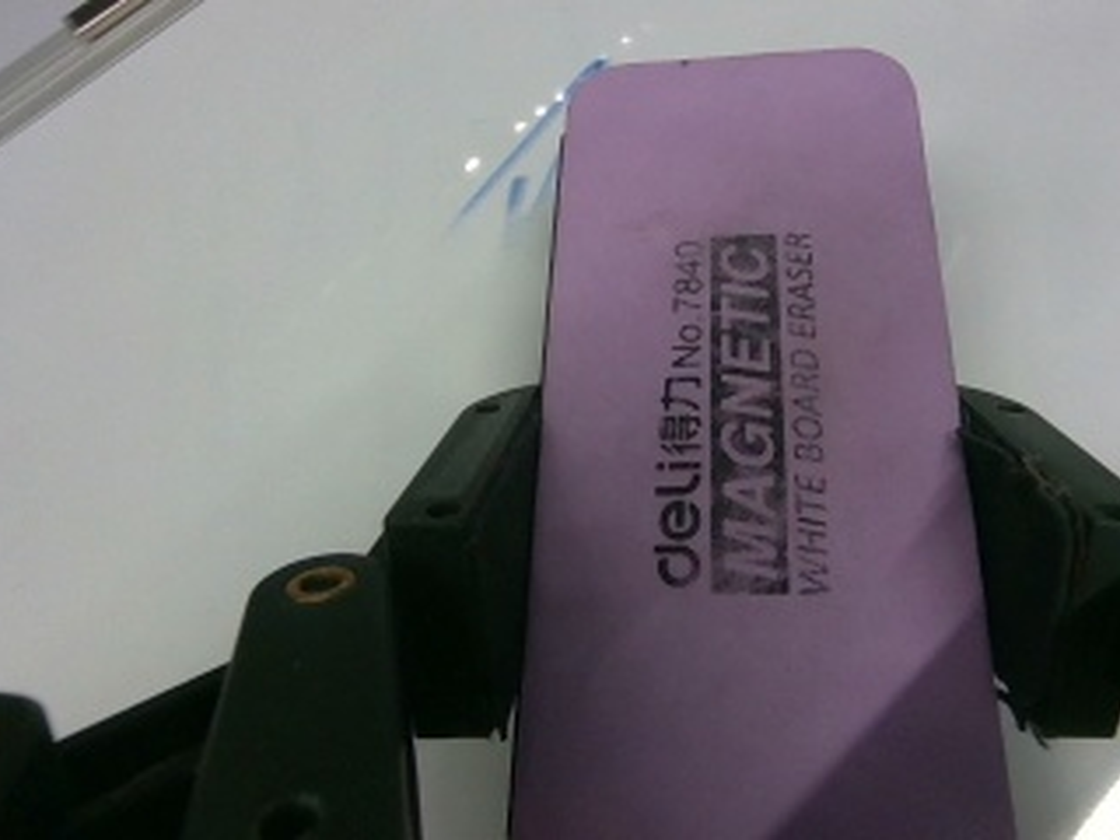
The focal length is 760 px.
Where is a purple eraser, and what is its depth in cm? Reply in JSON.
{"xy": [757, 701], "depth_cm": 7.4}
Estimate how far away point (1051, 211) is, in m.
0.129
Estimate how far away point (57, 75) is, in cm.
16.5
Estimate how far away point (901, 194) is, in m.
0.092
